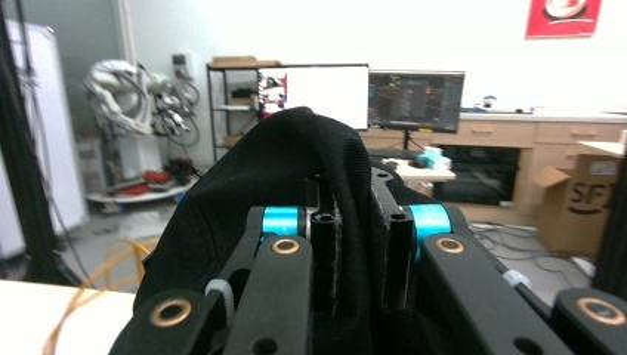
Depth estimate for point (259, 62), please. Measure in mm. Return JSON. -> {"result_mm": 2955}
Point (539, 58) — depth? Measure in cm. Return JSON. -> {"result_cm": 261.8}
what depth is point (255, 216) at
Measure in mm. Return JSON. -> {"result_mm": 87}
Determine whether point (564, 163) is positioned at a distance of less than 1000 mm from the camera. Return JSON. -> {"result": false}
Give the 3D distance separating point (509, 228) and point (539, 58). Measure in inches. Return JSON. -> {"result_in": 56.2}
